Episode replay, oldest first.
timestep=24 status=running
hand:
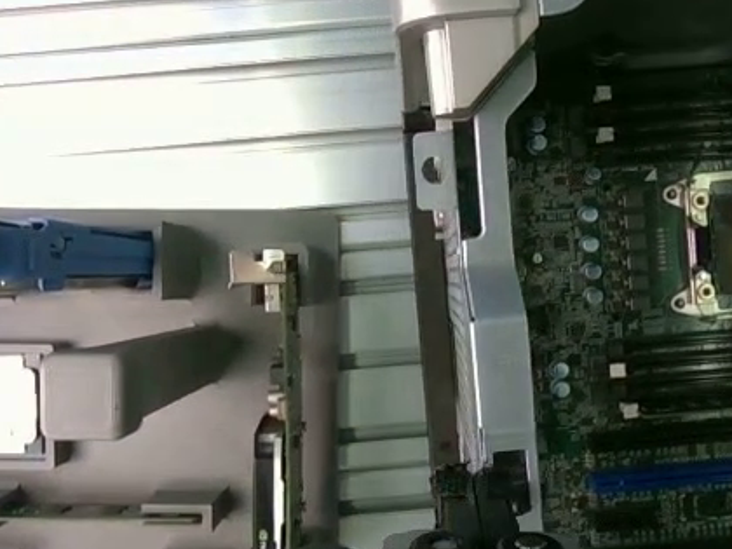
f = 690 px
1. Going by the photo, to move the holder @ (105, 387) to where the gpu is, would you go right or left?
Right
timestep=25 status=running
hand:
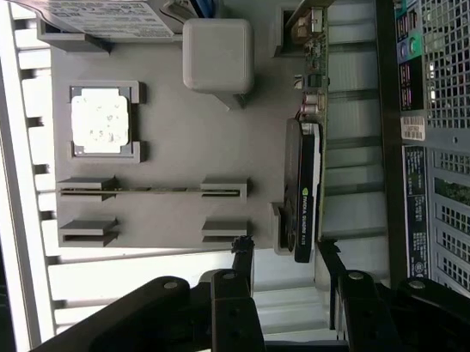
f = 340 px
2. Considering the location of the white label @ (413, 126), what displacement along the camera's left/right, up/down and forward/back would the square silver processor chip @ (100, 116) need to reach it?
23.7 cm right, then 0.9 cm down, then 1.2 cm back
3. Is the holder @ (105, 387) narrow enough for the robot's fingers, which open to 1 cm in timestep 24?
No
